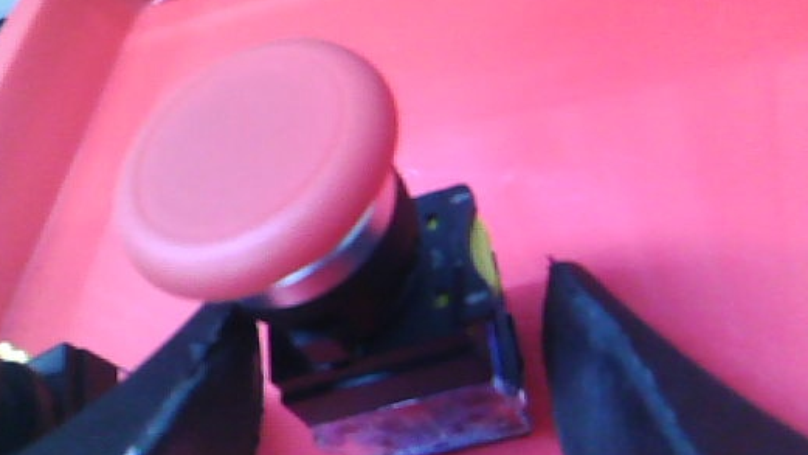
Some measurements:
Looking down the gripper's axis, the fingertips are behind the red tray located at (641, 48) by 0.079 meters.
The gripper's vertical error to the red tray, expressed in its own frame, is 0.023 meters up.
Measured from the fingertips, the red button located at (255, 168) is 0.042 meters away.
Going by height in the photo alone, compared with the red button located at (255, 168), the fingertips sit lower.
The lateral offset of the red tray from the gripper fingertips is 0.055 meters right.
